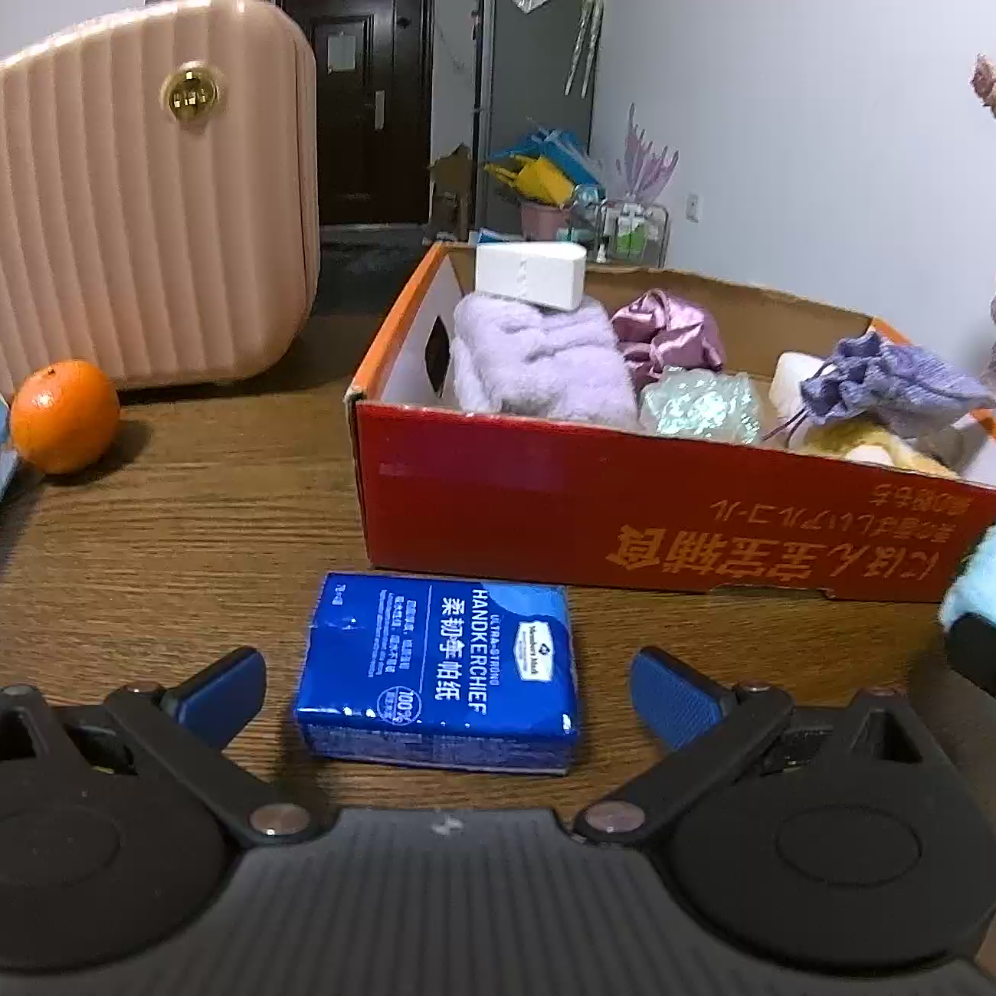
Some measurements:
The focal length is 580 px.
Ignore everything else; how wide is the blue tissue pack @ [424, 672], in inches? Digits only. 2.8
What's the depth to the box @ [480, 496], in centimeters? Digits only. 18.0
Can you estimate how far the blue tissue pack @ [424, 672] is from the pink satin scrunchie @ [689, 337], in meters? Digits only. 0.211
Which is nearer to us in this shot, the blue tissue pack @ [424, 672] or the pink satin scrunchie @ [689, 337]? blue tissue pack
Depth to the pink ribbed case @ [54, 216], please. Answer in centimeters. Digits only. 22.1
